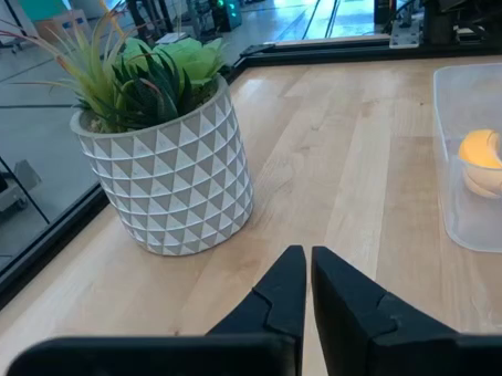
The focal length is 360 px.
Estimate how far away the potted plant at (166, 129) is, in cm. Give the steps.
Physical size ~ 12.1 cm
Opposite edges: (83, 148), (234, 114)
Size in pixels = sqrt((234 - 83)**2 + (148 - 114)**2) = 155 px
Depth = focal length * physical size / size in pixels = 360 * 12.1 / 155 = 28.1 cm
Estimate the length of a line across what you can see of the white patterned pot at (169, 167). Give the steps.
Physical size ~ 12.2 cm
Opposite edges: (105, 190), (244, 155)
Size in pixels = sqrt((244 - 105)**2 + (190 - 155)**2) = 143 px
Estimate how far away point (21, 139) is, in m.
2.705
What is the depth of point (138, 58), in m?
0.259
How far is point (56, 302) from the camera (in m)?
0.310
